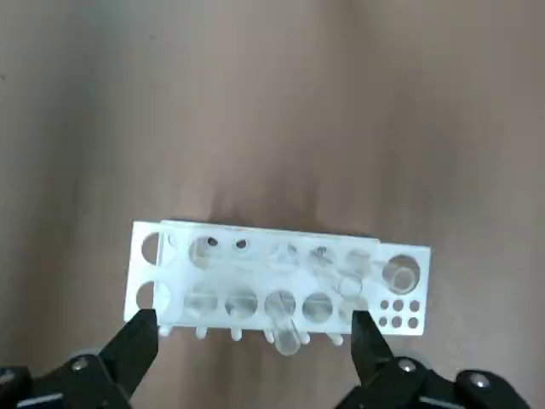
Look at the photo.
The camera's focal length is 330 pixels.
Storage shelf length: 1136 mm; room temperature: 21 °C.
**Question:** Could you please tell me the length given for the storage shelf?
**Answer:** 1136 mm

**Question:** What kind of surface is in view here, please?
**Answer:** A plain brownish, slightly shiny surface

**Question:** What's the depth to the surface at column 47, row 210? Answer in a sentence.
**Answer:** The depth of the surface at column 47, row 210 is 30.5 cm.

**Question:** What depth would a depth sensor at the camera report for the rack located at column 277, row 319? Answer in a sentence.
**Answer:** The distance between the lens and the rack located at column 277, row 319 is 24.0 cm.

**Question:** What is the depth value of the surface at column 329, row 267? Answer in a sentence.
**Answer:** In camera coordinates, the surface at column 329, row 267 has a depth of 24.5 cm.

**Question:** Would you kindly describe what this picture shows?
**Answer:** A white rack with round holes and clear tubes in it sits on a brownish surface, with two black gripper fingers reaching in from the bottom edge.

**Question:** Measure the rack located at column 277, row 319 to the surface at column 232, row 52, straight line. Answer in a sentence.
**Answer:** The surface at column 232, row 52 lies at a distance from the rack located at column 277, row 319 of about 25.9 cm.

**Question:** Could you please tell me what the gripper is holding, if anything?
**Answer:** Nothing visible

